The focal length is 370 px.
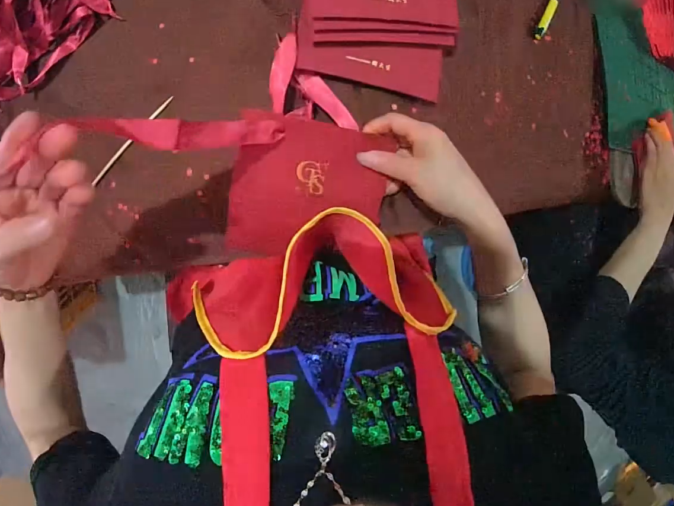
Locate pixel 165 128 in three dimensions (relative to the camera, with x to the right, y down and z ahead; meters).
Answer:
(-0.103, -0.080, 0.200)

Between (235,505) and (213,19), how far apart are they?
38.3cm

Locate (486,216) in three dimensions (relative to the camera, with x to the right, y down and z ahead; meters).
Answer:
(0.127, -0.031, 0.289)

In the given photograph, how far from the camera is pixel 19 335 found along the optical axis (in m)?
0.200

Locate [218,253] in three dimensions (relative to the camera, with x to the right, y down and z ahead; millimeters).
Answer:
(-115, 0, 342)

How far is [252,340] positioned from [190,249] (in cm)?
17.7

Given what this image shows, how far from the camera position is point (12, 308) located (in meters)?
0.193

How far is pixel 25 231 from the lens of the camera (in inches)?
5.83

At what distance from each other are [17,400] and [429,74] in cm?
49.1

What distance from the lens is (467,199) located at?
28.8 cm

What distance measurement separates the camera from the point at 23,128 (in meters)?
0.117

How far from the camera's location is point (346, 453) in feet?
0.523

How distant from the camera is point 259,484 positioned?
0.473 feet

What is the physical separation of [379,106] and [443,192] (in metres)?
0.112

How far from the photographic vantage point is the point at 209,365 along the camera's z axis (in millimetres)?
190

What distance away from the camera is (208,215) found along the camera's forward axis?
332 mm
